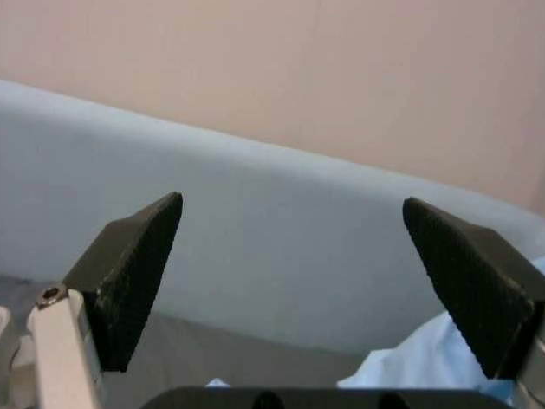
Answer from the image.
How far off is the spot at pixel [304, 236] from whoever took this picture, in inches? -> 22.3 in
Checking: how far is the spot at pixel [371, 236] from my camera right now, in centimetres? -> 57.3 cm
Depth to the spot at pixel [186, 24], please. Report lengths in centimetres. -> 60.0 cm
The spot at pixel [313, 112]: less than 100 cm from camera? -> Yes
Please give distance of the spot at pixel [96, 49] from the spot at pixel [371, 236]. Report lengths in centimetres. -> 66.4 cm
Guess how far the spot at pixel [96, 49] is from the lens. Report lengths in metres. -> 0.610 m
